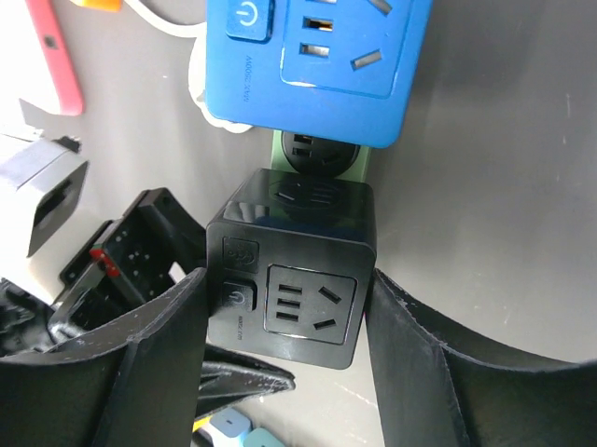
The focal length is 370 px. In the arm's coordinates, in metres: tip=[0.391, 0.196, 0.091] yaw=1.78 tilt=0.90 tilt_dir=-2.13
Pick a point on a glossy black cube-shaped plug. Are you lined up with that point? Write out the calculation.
Glossy black cube-shaped plug: pixel (294, 270)
Spot straight below the gripper: (289, 276)
Offset right in the picture ≈ 0.020 m
Offset up in the picture ≈ 0.015 m
Picture right, in the arm's axes = (cos(yaw), sin(yaw)) = (cos(1.78), sin(1.78)) = (-0.208, 0.978)
Picture up, in the arm's axes = (-sin(yaw), cos(yaw)) = (-0.978, -0.208)
Move = offset right * picture right + offset up * picture up = 0.020 * (-0.208, 0.978) + 0.015 * (-0.978, -0.208) = (-0.019, 0.016) m
Target = tip + move = (0.391, 0.196) + (-0.019, 0.016) = (0.372, 0.212) m
Length of the move = sqrt((-0.019)^2 + 0.016^2) = 0.025 m
Lined up (within 0.02 m)? 0.025 >= 0.02, so no
